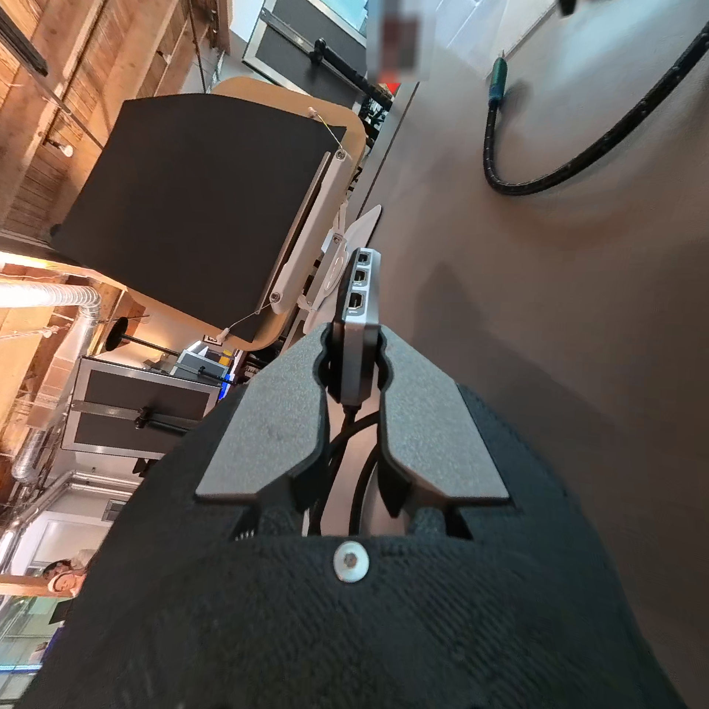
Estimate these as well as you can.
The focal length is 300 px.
the brown counter at [537, 345] z distance from camera: 0.140 m
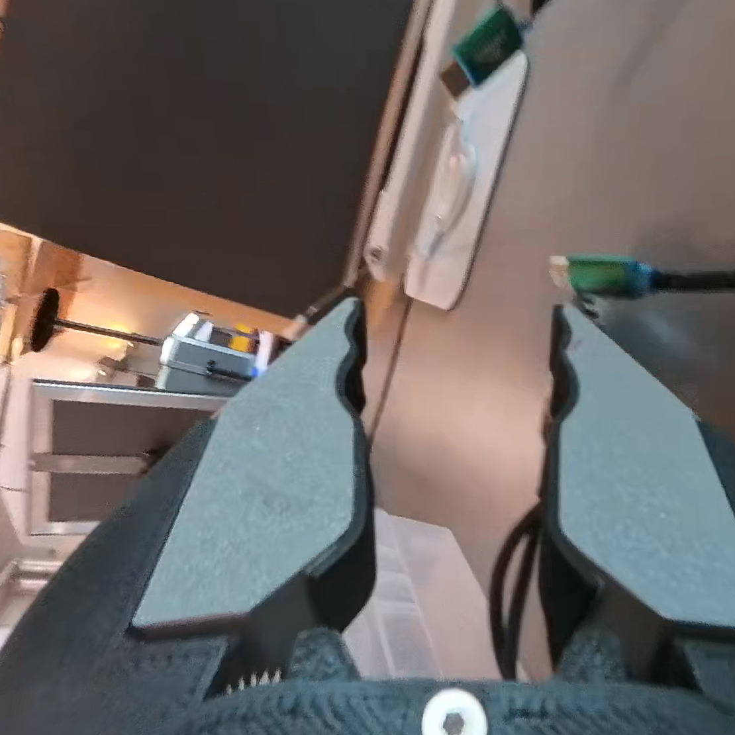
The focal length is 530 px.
point [332, 400] z distance from camera: 0.100 m
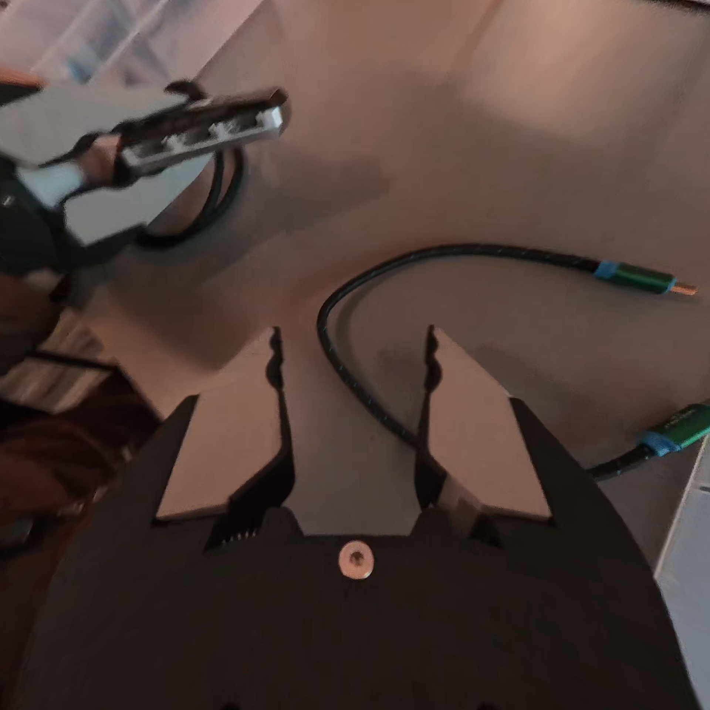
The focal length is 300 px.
point [184, 471] z distance from camera: 0.068 m
